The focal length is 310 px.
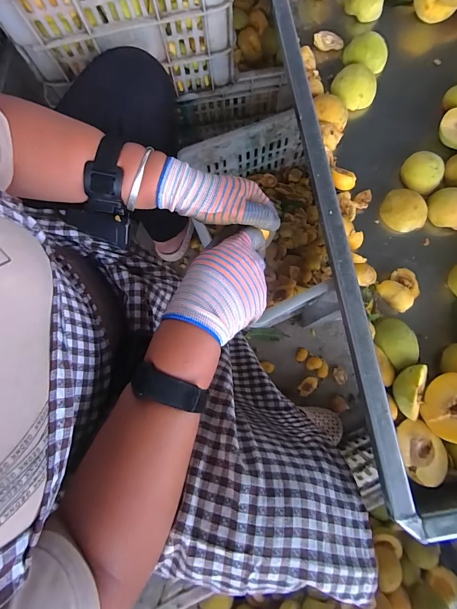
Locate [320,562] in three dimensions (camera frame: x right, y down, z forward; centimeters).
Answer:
(7.5, 20.7, 26.7)

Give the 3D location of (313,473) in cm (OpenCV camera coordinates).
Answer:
(8.3, 16.0, 31.1)

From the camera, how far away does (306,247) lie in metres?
0.620

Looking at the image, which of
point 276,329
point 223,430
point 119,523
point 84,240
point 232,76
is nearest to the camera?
point 119,523

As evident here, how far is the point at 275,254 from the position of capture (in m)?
0.603

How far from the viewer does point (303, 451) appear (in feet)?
1.099

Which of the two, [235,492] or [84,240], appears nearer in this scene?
[235,492]

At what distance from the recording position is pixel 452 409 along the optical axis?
1.065 feet

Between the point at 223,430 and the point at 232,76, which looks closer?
the point at 223,430

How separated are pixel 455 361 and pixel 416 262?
127mm

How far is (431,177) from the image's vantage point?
15.15 inches

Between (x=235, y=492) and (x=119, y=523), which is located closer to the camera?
(x=119, y=523)

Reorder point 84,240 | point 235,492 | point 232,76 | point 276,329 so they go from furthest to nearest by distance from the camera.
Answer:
1. point 276,329
2. point 232,76
3. point 84,240
4. point 235,492

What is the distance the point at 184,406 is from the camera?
27.9 centimetres

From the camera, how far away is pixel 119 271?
14.84 inches

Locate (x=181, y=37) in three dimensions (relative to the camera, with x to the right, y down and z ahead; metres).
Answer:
(-0.075, -0.433, 0.479)

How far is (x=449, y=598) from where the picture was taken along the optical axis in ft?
2.018

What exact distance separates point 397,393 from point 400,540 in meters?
0.503

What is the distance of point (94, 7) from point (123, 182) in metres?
0.305

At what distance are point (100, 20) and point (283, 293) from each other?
49.7cm

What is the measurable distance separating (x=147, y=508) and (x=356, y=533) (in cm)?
19.0

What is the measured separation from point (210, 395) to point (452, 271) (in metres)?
0.329

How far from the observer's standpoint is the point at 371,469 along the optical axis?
1.839ft
